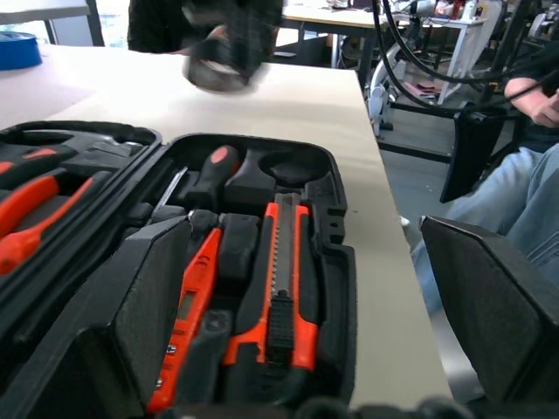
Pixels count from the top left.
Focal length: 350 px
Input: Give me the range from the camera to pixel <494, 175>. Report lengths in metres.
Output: 0.796
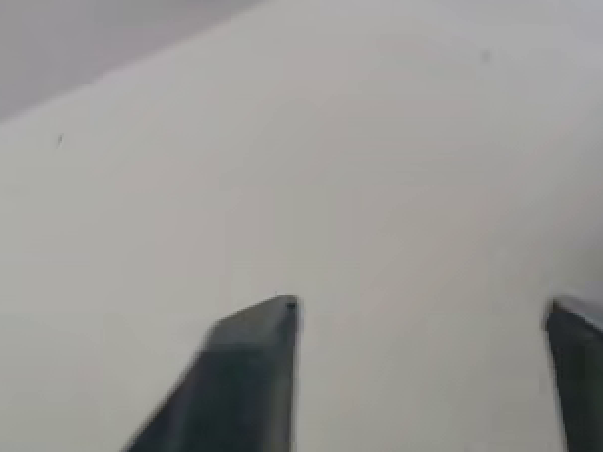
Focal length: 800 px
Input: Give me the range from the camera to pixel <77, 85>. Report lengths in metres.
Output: 0.294
